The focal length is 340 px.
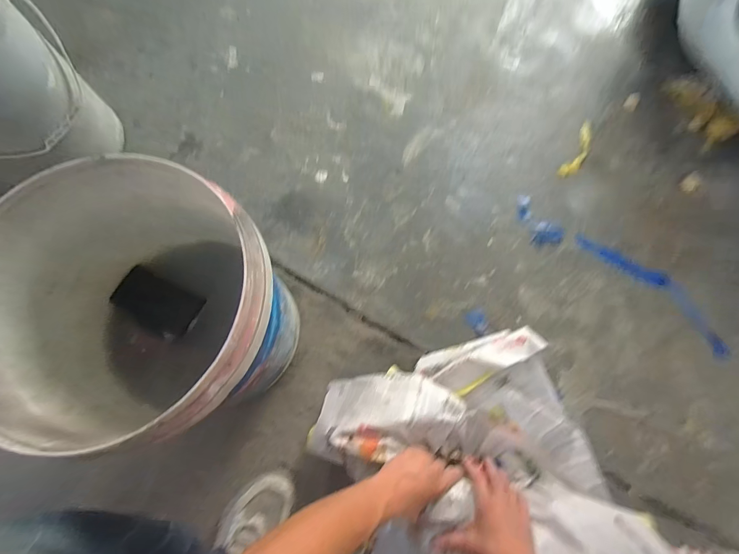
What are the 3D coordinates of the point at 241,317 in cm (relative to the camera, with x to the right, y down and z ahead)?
(-12.4, 3.9, 32.4)

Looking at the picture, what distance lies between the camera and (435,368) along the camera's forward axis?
62.4 cm

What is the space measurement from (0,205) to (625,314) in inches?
38.60

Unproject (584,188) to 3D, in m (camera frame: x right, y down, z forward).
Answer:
(0.502, -0.207, 0.782)

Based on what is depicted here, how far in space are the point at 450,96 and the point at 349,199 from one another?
395mm

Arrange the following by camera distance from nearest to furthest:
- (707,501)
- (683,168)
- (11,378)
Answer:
1. (11,378)
2. (707,501)
3. (683,168)

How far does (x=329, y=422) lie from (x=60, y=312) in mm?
416

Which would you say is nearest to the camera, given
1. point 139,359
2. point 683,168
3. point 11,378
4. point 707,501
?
point 11,378

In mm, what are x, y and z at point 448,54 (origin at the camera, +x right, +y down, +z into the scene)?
(210, -593, 895)

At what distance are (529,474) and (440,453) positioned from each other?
158mm

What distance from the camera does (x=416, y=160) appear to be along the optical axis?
795 mm

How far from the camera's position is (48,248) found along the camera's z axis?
1.410ft

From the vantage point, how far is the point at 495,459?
597 mm

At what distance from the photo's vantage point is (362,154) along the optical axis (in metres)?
0.80

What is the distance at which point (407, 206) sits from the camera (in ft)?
2.48

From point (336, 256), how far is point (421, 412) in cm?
35.2

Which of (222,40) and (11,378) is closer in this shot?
(11,378)

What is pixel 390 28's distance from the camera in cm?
90.4

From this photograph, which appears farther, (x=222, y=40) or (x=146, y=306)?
(x=222, y=40)

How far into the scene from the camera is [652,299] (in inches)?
27.75

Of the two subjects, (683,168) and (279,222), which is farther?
(683,168)

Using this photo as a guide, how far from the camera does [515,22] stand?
0.95 meters

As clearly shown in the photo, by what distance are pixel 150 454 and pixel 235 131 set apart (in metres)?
0.69
